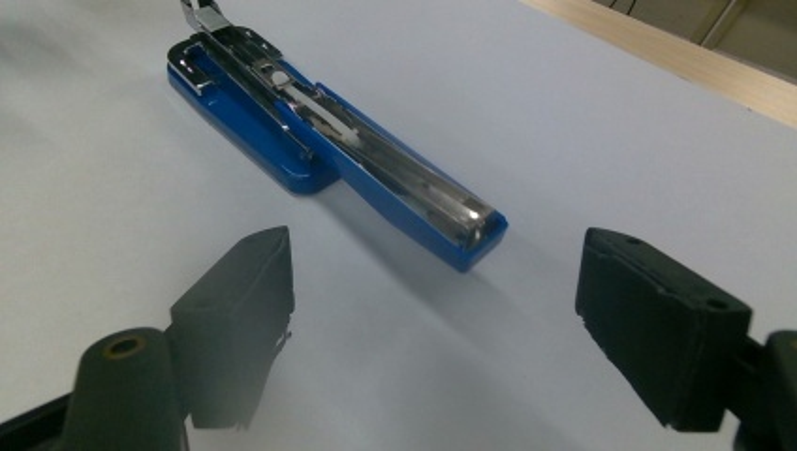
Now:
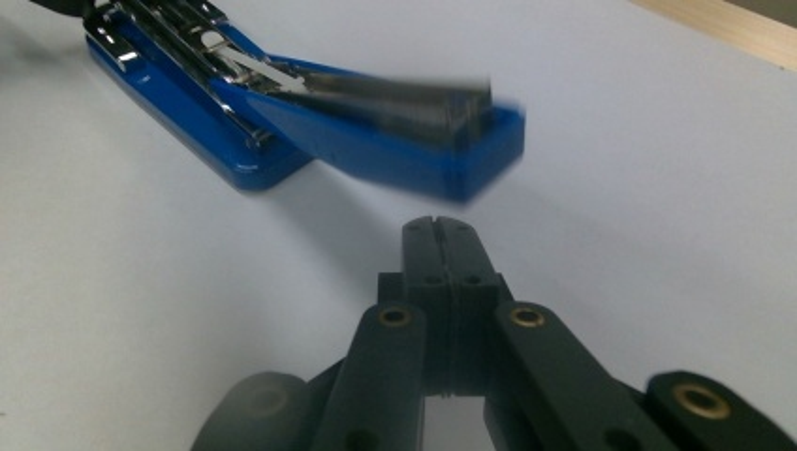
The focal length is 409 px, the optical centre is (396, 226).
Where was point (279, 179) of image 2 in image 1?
[323, 186]
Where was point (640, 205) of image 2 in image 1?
[621, 219]
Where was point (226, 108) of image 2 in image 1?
[285, 127]
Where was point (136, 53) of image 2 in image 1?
[210, 81]
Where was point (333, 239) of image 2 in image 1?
[367, 235]
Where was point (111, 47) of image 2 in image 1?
[191, 77]
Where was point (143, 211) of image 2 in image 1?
[214, 207]
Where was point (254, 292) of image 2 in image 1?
[304, 273]
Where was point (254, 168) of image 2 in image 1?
[305, 176]
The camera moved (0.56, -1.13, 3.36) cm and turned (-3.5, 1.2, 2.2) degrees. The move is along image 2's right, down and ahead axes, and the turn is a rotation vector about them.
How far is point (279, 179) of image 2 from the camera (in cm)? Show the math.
Same point in image 1: (323, 186)
Lens distortion: small
Corrected for the turn = (323, 186) rotated by (3.5, -1.2, -2.2) degrees = (312, 163)
Disparity in x = 312 − 279 = 33 px
Pixels from centre = 312 − 396 = -84 px
Depth = (focal length × move right − pixels from centre × move ahead) ÷ disparity = (409 × 0.56 − (-84) × 3.36) ÷ 33 = (229.04 − (-282.24)) ÷ 33 = 511.28 ÷ 33 = 15.5 cm
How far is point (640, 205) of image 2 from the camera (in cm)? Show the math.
Same point in image 1: (621, 219)
Lens distortion: small
Corrected for the turn = (621, 219) rotated by (3.5, -1.2, -2.2) degrees = (610, 186)
Disparity in x = 610 − 640 = -30 px
Pixels from centre = 610 − 396 = 214 px
Depth = (focal length × move right − pixels from centre × move ahead) ÷ disparity = (409 × 0.56 − 214 × 3.36) ÷ (-30) = (229.04 − 719.04) ÷ (-30) = -490 ÷ (-30) = 16.3 cm
